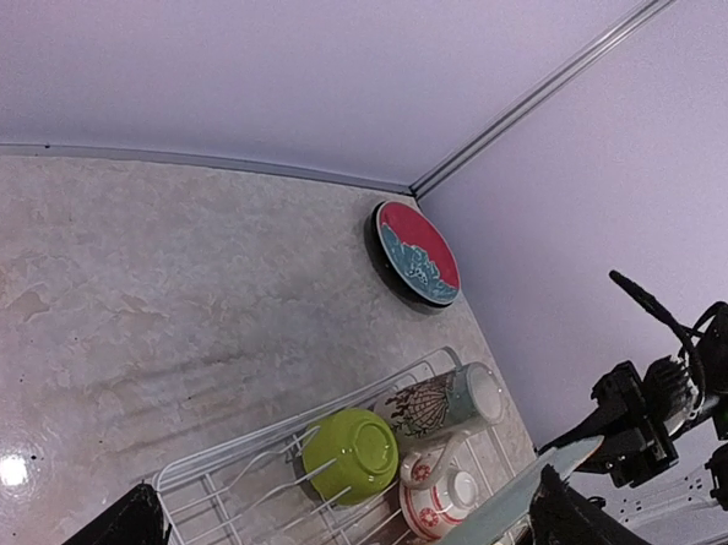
The side of the image the rack at (250, 521) must move toward to reach the tall cream printed mug is the right.
In image terms, the vertical direction the tall cream printed mug must move to reach the rack at (250, 521) is down.
Best lateral move for the gripper to clear the lime-green bowl at (354, 435): left.
For the rack at (250, 521) versus the lime-green bowl at (354, 435) in the camera frame, the vertical direction is down.
